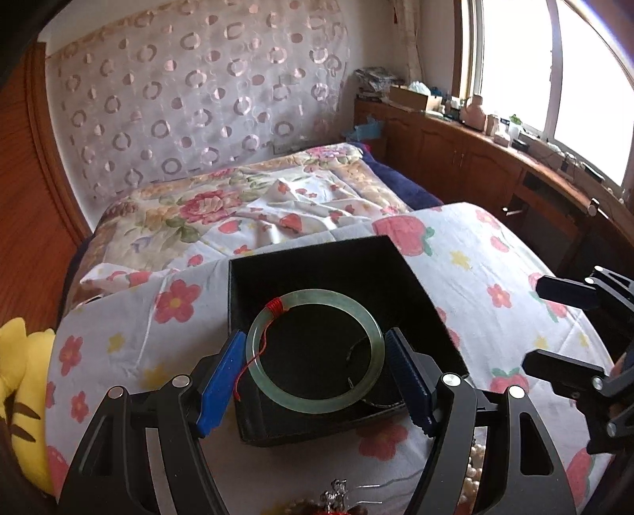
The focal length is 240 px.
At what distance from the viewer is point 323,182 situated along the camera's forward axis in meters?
0.966

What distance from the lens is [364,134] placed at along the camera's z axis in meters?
1.539

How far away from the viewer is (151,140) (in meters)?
1.299

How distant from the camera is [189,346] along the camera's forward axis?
0.184 m

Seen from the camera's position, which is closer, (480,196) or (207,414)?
(207,414)

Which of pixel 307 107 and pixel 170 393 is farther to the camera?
pixel 307 107

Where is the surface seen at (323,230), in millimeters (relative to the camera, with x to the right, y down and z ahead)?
(19, -109, 671)

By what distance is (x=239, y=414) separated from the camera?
0.101m

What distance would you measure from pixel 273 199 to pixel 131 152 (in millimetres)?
1428

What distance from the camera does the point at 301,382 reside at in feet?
0.540

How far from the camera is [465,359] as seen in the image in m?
0.170

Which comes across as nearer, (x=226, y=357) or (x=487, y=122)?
(x=226, y=357)

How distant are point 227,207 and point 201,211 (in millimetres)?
105

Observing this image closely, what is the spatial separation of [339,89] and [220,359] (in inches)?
85.04

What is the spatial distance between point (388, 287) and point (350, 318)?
41 millimetres

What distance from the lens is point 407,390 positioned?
83mm

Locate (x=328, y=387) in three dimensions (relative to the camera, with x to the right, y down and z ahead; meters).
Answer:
(0.009, 0.085, 0.161)
